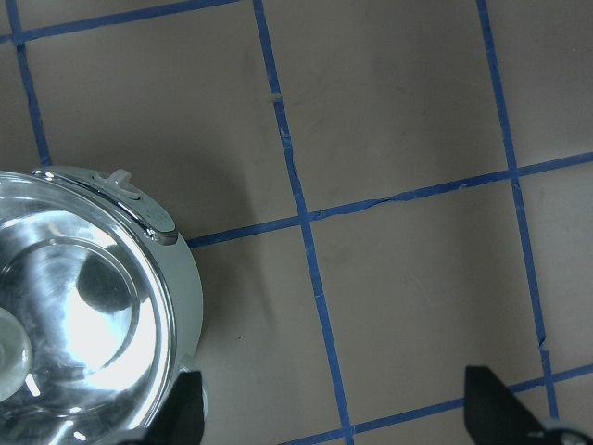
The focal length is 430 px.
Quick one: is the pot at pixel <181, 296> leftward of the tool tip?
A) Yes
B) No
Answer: A
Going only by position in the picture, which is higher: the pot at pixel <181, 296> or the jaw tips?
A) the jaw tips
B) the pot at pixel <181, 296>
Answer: B
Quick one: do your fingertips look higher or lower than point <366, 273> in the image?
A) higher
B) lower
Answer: B
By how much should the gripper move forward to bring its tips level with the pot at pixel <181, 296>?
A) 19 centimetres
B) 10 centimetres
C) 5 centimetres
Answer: A
